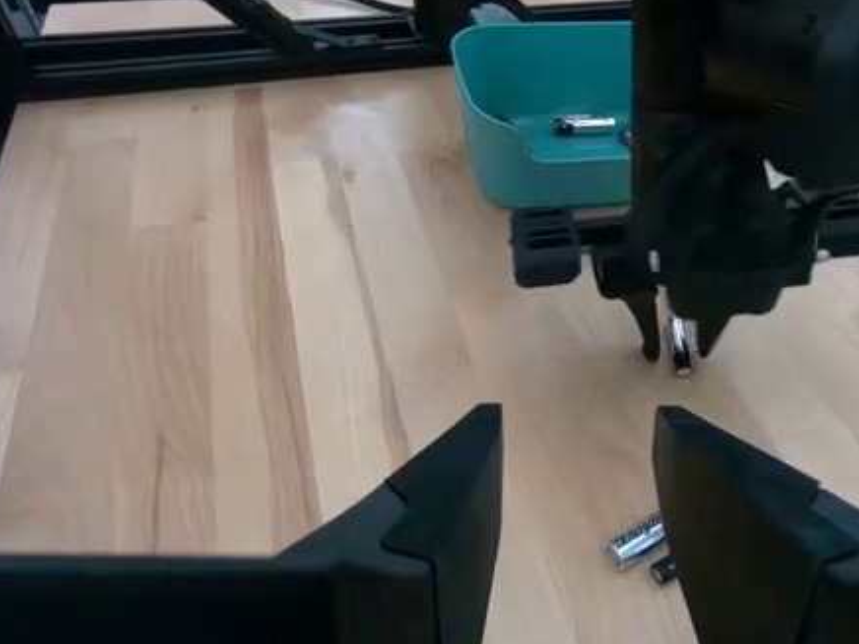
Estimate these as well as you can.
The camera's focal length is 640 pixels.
Q: Question for the scene: gripper goes 30 cm ahead in its facing direction — is the small battery at <633, 544> still beyond it?
A: no
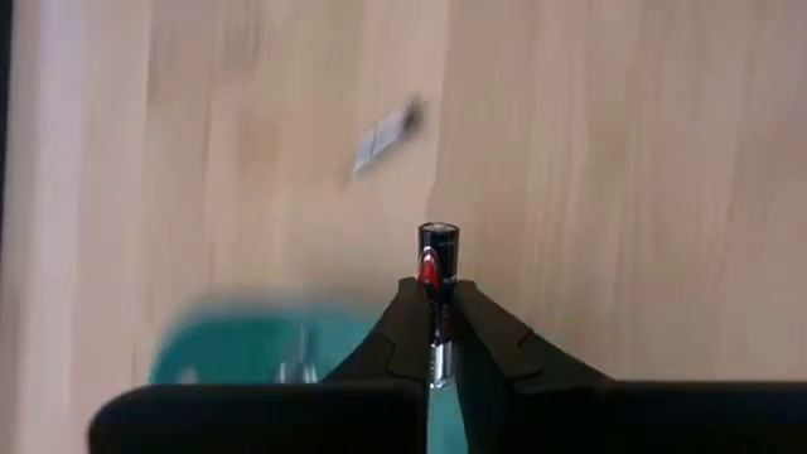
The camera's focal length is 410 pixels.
Q: Question for the scene: gripper goes 30 cm ahead in its facing direction — is the thin battery still beyond it?
A: no
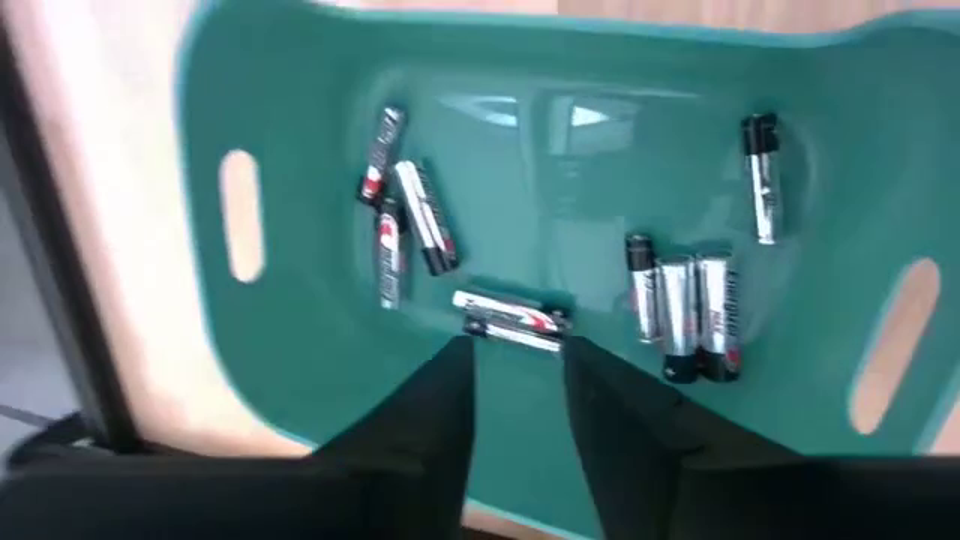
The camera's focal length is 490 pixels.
Q: Question for the scene: gripper goes 10 cm ahead in its facing direction — is the silvery battery at <714, 263> still beyond it?
A: no
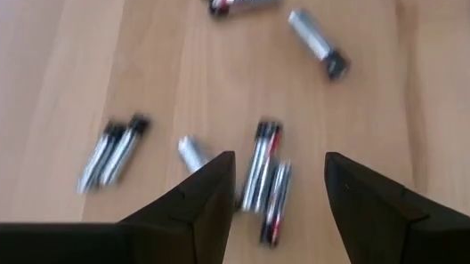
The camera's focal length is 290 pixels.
Q: Question for the scene: gripper goes 15 cm ahead in its facing direction — is the silver-and-black battery at <302, 21> still beyond it?
A: no
